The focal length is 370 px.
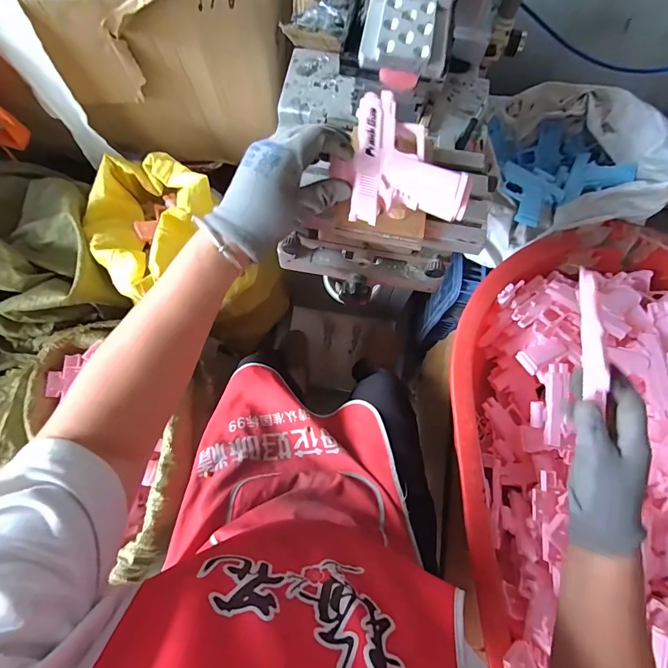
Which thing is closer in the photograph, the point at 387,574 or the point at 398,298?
the point at 387,574

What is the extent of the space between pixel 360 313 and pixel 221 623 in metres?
0.96

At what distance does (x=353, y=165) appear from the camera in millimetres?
344

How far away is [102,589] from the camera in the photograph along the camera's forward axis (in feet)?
0.79

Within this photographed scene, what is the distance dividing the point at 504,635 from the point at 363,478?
0.28 m

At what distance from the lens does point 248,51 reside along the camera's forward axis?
65.8 cm

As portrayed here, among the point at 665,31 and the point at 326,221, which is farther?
the point at 665,31

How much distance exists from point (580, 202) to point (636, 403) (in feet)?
1.63

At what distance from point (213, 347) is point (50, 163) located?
26.00 inches

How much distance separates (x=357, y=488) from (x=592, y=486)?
30.1 centimetres

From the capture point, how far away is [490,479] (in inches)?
25.97

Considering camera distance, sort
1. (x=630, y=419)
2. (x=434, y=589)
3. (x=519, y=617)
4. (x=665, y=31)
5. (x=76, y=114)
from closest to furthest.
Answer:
(x=434, y=589), (x=630, y=419), (x=519, y=617), (x=76, y=114), (x=665, y=31)

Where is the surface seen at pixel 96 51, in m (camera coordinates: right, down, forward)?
(-0.387, -0.462, 0.606)

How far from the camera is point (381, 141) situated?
34.6 cm

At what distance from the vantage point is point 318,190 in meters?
0.33

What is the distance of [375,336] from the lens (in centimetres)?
114.3

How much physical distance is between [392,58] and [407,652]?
1.341ft

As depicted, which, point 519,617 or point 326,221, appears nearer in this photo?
point 326,221

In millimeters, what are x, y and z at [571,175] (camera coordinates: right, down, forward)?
(474, -316, 739)

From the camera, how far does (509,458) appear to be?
2.240ft

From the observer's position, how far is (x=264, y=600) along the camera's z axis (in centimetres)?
24.0

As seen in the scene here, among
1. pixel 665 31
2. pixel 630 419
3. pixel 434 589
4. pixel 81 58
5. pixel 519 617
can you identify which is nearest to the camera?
pixel 434 589

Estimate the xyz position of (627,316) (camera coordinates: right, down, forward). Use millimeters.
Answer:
(517, -30, 654)
